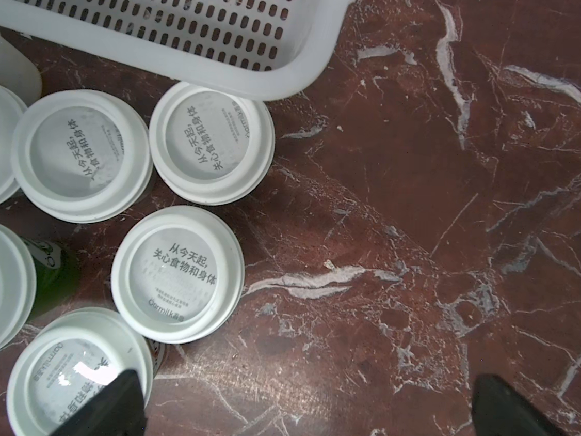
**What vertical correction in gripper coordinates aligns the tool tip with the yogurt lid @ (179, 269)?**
Down by 3.7 centimeters.

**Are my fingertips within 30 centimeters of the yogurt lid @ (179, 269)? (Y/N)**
Y.

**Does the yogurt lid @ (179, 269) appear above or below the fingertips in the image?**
Above.

